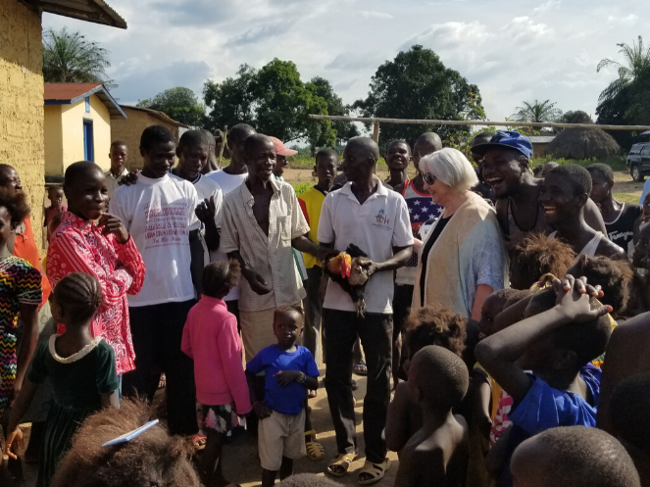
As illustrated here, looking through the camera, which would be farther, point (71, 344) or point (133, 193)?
point (133, 193)

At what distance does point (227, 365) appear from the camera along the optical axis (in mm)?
4104

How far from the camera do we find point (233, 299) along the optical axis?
483 cm

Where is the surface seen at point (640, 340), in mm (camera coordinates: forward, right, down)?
(2306, 998, 307)

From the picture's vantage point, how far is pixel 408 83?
143 feet

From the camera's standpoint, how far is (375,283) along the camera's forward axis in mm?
4522

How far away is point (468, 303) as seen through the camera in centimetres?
382

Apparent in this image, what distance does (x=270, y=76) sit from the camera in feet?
159

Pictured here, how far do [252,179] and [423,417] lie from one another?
233 cm

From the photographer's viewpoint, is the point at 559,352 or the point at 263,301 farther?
the point at 263,301

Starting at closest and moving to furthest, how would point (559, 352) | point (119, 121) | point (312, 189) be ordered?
point (559, 352), point (312, 189), point (119, 121)

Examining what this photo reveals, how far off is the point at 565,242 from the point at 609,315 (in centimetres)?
83

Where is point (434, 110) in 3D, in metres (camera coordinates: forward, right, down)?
(43.43, 6.59, -8.03)

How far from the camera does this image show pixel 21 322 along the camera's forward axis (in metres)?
3.31

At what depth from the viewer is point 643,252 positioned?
4118 millimetres

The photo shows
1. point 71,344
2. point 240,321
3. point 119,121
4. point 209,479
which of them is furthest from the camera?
point 119,121

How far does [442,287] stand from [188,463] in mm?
2344

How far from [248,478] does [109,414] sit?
8.81 ft

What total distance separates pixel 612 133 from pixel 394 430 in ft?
145

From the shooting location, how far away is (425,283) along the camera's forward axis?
4.04 m

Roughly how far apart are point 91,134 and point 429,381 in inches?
867

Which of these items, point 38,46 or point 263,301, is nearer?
point 263,301

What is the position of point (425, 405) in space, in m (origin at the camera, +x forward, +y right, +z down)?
(2.82, 0.39, 0.63)
